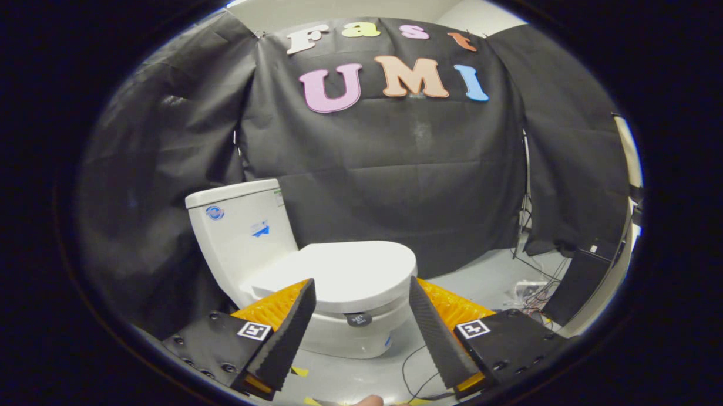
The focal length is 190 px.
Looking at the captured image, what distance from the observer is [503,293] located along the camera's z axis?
670 mm

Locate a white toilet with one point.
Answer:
[315,318]

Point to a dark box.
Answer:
(579,283)

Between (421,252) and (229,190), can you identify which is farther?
(421,252)

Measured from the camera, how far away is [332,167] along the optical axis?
816 millimetres

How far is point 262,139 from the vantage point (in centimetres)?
78.8

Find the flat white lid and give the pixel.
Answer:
(345, 270)

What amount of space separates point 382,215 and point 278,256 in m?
0.489

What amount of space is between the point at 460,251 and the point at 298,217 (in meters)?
0.892

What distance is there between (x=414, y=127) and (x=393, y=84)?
0.252m

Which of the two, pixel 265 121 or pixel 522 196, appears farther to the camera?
pixel 522 196

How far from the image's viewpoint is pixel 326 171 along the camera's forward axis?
82.1 cm

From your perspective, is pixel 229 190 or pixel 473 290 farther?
pixel 473 290

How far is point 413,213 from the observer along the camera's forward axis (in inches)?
33.85

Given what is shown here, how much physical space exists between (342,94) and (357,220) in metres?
0.666

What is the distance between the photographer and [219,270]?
381 mm

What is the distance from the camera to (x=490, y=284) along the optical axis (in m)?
0.777

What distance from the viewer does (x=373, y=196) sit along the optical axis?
0.840 m

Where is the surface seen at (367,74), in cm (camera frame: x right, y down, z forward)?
(2.1, -67.5, 69.3)

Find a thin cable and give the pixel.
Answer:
[404,371]

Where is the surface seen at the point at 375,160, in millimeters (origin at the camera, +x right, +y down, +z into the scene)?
(59, -208, 801)
